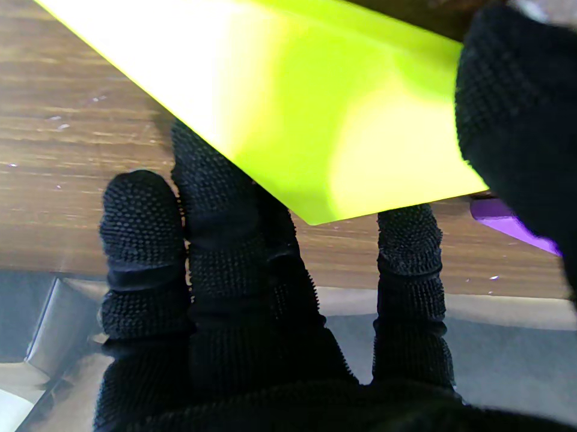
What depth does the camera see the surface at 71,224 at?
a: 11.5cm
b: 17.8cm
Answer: b
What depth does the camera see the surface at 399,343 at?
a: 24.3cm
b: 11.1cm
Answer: b
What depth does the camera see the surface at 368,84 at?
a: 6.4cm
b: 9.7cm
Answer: a
